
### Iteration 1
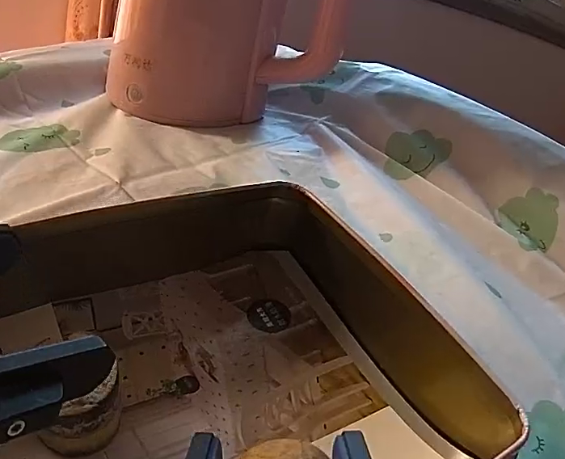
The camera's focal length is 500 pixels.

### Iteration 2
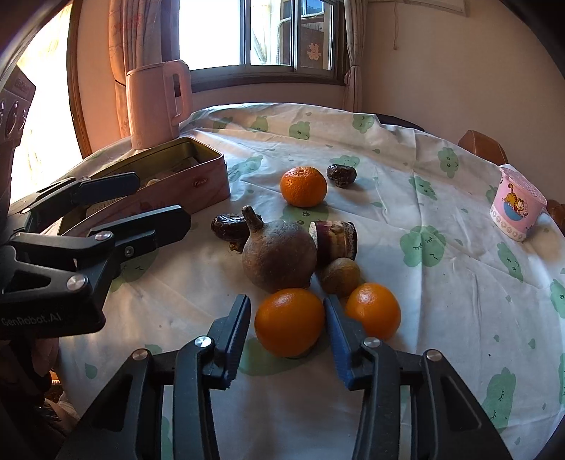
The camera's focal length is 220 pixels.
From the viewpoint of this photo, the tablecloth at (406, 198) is 23.2 centimetres away.
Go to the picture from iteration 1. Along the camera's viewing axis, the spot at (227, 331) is 19.9 centimetres out.
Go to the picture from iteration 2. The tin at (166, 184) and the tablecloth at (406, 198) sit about 26.5 centimetres from each other.
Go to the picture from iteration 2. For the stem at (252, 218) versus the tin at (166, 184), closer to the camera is the stem.
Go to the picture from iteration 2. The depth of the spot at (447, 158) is 28.3 centimetres.
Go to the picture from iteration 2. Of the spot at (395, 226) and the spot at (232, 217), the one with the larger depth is the spot at (395, 226).
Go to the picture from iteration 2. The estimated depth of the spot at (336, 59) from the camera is 158.3 centimetres.
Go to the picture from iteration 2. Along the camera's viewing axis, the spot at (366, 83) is 185.2 centimetres out.
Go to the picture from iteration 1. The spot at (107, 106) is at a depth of 38.5 centimetres.
